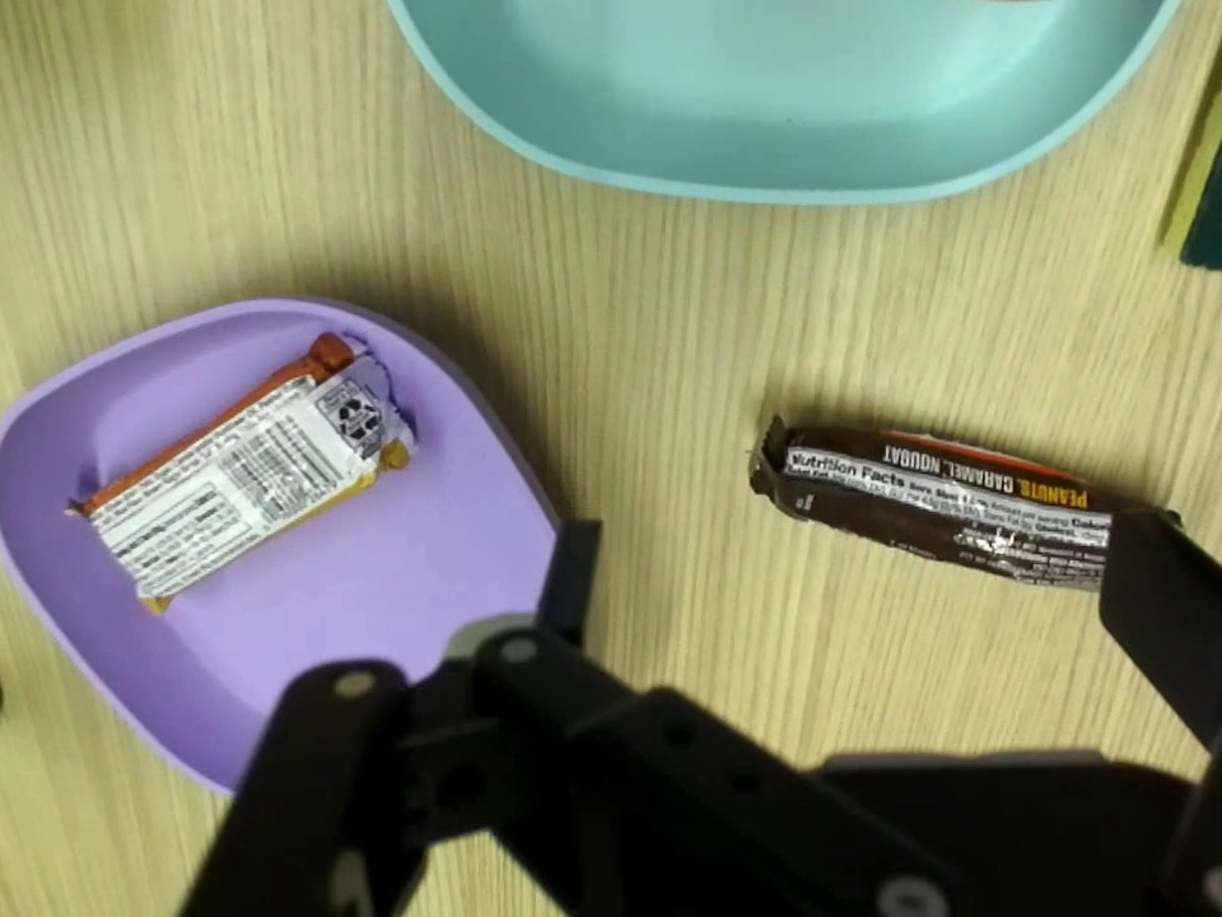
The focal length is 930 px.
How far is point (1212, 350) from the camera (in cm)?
26.3
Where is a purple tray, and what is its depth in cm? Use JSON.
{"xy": [420, 558], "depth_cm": 32.5}
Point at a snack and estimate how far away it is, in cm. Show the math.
Location: (301, 443)
Edges: (214, 420), (286, 526)
Span in pixels = √((286 - 214)² + (526 - 420)²) = 128 px
Physical span ≈ 3.8 cm
Depth = focal length × physical span / span in pixels = 930 × 3.8 / 128 = 27.6 cm
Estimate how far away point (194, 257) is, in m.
0.286
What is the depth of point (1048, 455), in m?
0.283
